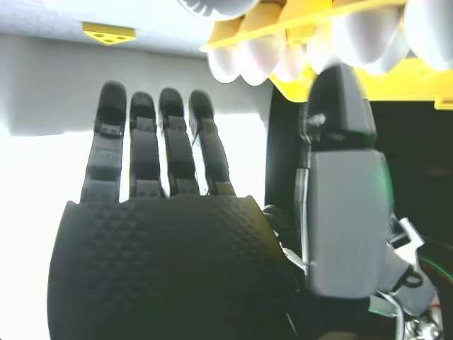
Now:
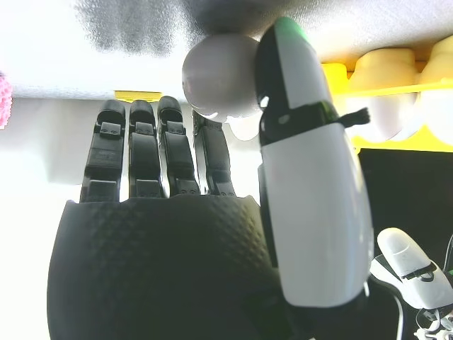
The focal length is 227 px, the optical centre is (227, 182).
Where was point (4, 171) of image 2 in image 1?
out of view
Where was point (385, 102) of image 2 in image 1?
[368, 20]
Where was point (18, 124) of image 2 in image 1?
out of view
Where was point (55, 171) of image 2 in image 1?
[17, 123]
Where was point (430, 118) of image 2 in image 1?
[411, 36]
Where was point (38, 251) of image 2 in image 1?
[1, 209]
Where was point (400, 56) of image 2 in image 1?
out of view
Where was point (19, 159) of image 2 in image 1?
out of view
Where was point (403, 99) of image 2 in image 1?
[385, 17]
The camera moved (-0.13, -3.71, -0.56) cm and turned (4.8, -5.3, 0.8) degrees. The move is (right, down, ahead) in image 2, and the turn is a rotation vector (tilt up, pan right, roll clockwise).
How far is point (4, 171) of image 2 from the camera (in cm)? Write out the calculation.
In image 1: out of view, so can't triangulate
Depth ≈ 29.5 cm
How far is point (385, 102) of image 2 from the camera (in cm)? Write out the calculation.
In image 1: (368, 20)
Lens distortion: too large to triangulate
Depth ≈ 12.8 cm
